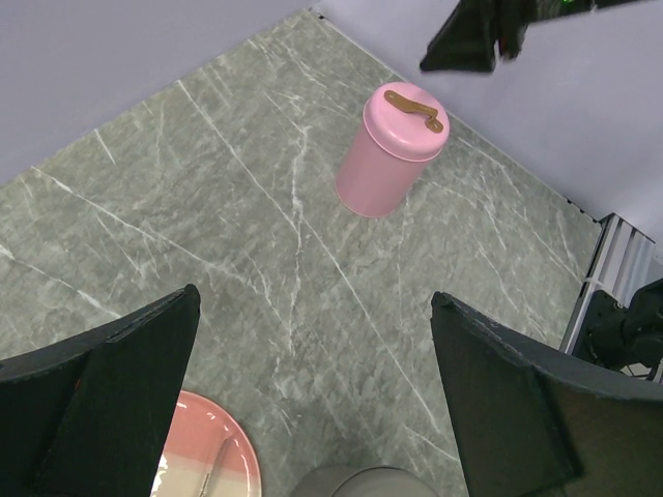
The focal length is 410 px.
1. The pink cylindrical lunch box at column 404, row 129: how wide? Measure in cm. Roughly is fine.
About 10 cm, judging by the image.
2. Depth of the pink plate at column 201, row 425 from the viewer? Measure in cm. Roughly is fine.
Looks like 42 cm.
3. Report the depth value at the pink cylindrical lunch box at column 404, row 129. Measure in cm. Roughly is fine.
It's 47 cm away.
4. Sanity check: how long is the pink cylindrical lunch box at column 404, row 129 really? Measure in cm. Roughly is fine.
It comes to about 19 cm.
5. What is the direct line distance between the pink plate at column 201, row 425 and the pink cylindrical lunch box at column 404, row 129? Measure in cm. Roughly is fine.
Just about 39 cm.
